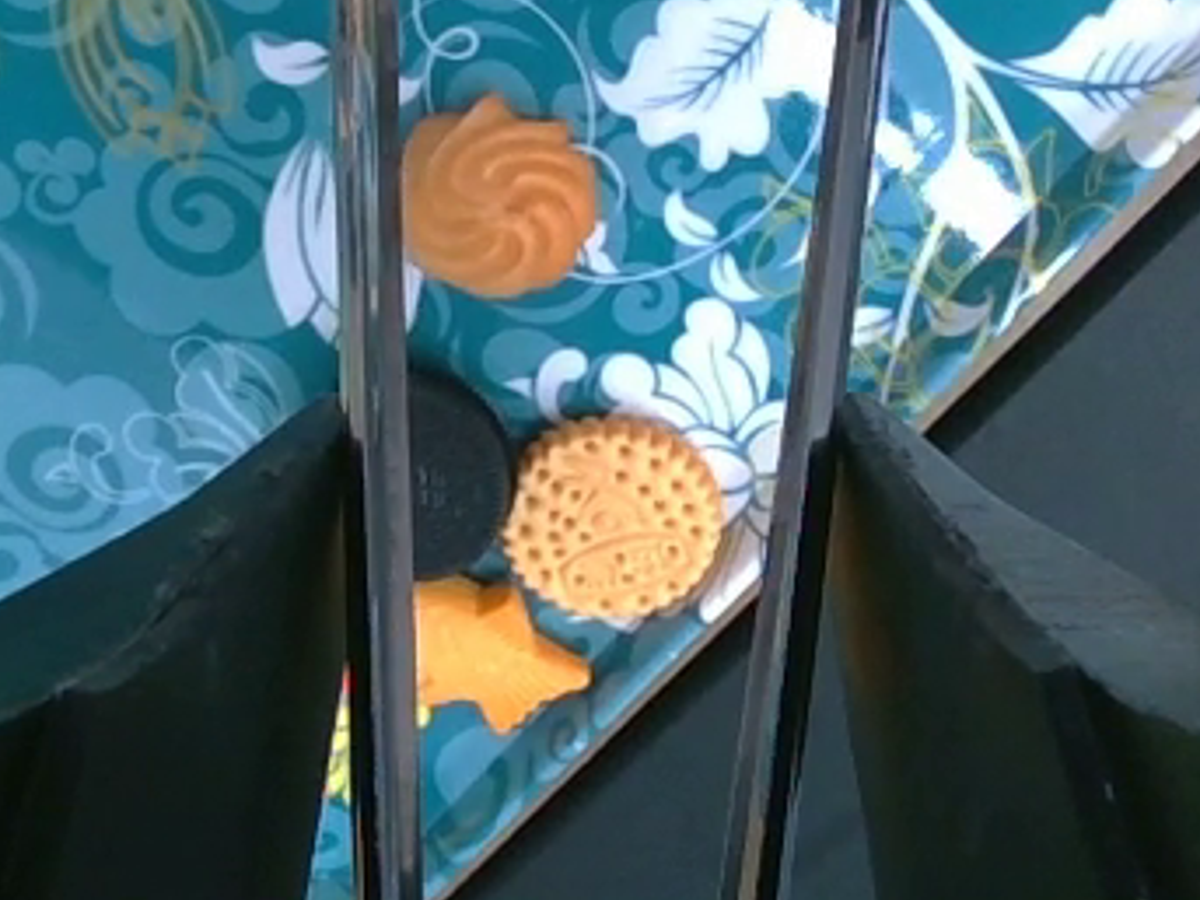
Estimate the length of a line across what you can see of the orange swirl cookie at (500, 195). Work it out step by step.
Physical span ≈ 4.1 cm
Endpoints: (500, 96), (500, 295)
Span in pixels = 295 - 96 = 199 px
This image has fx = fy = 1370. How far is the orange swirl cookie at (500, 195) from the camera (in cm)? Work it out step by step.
Distance from the camera = focal length × physical span / span in pixels = 1370 × 4.1 / 199 = 28.2 cm
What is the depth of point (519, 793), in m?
0.32
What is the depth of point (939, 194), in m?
0.28
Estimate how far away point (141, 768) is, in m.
0.08
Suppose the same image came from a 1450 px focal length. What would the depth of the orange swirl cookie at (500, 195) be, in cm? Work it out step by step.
Distance from the camera = focal length × physical span / span in pixels = 1450 × 4.1 / 199 = 29.9 cm
